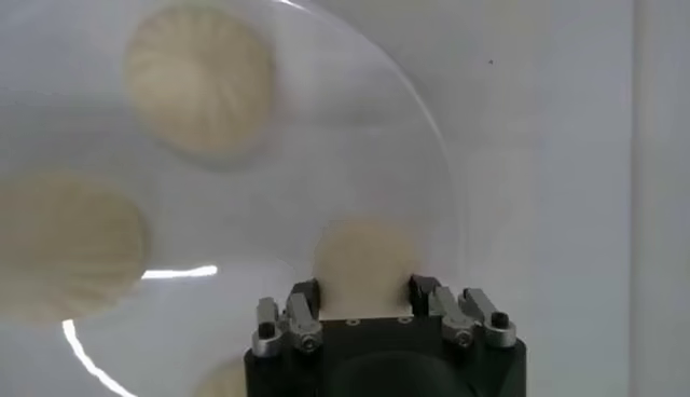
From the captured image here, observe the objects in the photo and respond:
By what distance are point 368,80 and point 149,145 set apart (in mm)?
145

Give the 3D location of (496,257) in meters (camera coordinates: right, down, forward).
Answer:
(0.120, 0.042, 0.285)

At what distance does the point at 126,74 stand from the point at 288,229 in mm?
131

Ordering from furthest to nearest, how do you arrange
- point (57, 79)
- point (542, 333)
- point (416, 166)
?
1. point (542, 333)
2. point (416, 166)
3. point (57, 79)

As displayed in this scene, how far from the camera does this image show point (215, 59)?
21.6 cm

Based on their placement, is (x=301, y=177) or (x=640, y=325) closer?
(x=301, y=177)

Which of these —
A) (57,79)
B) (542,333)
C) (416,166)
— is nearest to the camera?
(57,79)

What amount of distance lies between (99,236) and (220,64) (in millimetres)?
124

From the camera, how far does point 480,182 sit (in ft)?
0.920

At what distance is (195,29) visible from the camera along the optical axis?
0.689ft

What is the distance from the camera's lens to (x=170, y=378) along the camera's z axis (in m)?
0.219

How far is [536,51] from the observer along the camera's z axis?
295 mm

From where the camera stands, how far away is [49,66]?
19.1 cm

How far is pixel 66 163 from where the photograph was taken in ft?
0.652

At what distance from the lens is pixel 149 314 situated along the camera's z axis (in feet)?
0.703

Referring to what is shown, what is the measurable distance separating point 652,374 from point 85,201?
18.59 inches

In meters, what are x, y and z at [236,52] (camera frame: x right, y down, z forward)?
(-0.069, -0.094, 0.218)

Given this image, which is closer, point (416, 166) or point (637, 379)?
point (416, 166)

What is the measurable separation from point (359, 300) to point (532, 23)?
10.51 inches

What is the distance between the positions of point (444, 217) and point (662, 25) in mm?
284

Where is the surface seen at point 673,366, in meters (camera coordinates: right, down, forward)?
(0.298, 0.147, 0.324)

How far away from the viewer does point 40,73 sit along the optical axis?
0.623ft

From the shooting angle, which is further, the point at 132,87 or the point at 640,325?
the point at 640,325
